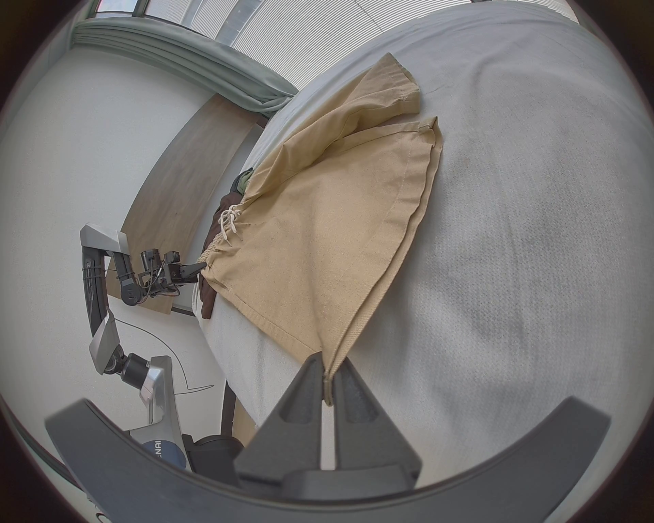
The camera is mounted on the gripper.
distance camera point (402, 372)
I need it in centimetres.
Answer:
It's 9 cm away.
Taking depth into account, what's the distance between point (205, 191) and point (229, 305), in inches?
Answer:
It's about 34 in.
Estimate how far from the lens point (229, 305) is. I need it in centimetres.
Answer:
Maybe 34 cm.
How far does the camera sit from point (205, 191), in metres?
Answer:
I'd estimate 0.85 m.
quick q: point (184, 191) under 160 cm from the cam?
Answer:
Yep
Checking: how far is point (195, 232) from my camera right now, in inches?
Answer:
About 32 in.
